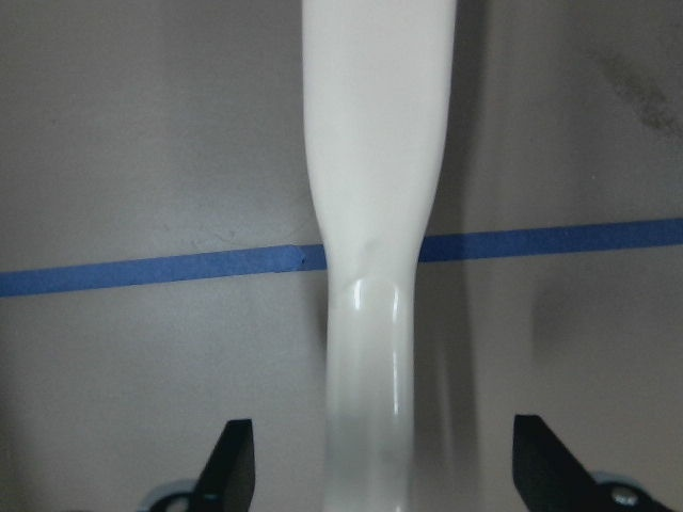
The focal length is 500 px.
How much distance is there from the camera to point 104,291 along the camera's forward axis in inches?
7.63

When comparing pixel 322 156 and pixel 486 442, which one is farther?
pixel 486 442

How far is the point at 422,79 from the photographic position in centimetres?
11.3

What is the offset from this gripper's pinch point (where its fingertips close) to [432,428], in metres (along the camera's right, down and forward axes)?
(0.024, 0.012, 0.039)

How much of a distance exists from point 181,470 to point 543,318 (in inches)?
6.28

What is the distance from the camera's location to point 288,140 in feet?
0.589

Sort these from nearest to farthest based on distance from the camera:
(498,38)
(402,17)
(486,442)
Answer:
(402,17) < (498,38) < (486,442)

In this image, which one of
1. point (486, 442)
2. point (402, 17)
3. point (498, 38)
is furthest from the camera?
point (486, 442)

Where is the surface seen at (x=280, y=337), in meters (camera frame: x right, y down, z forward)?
(-0.025, 0.032, 0.194)

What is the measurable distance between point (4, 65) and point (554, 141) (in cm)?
20.0

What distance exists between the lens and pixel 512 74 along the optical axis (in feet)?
0.567

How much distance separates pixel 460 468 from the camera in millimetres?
202

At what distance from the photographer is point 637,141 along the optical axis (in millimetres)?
176

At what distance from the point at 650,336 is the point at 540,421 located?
78mm

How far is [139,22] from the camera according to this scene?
174mm

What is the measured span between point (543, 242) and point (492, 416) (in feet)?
0.235

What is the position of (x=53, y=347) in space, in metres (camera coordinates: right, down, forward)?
(-0.117, 0.037, 0.199)

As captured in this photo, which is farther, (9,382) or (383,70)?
(9,382)

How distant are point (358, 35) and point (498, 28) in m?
0.084

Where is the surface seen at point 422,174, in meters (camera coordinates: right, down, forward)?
(0.018, -0.019, 0.116)

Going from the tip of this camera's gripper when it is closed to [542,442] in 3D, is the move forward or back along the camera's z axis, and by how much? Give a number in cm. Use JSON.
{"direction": "back", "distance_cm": 3.1}

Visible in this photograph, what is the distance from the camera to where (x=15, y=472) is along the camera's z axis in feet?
0.693

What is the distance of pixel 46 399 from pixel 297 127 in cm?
15.2

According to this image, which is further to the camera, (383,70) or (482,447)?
(482,447)

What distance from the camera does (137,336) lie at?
0.646 ft

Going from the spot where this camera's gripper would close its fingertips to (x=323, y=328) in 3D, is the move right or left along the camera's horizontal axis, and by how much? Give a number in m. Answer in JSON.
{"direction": "left", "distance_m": 0.019}

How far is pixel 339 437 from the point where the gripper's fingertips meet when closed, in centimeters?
4.1
